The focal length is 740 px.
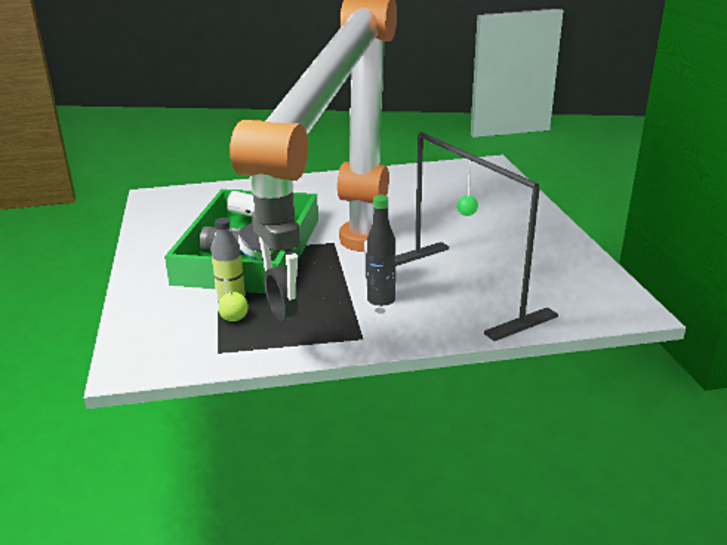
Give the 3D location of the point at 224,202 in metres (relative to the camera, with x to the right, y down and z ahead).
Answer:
(-0.366, -0.186, 1.907)

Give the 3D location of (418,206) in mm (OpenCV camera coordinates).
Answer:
(120, -148, 1658)

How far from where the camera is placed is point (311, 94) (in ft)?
4.191

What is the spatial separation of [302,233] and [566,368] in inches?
48.26

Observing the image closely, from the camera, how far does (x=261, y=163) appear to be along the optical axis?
1160 mm

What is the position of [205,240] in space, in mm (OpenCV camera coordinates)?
(-375, -76, 1712)

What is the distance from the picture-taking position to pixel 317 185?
6.921 ft

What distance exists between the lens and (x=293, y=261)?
1.223m

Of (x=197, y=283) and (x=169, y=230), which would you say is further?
(x=169, y=230)

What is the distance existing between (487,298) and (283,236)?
535mm

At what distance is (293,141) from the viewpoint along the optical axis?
115.9 centimetres

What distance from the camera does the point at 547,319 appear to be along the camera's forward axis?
1.477 metres

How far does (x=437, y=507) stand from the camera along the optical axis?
2.009 m

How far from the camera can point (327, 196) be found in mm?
2043

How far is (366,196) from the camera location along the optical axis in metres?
1.690

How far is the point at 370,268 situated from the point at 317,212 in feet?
1.421

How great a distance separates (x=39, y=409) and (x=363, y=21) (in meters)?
1.673

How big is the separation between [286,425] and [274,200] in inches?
49.02

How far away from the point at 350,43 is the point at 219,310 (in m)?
0.585
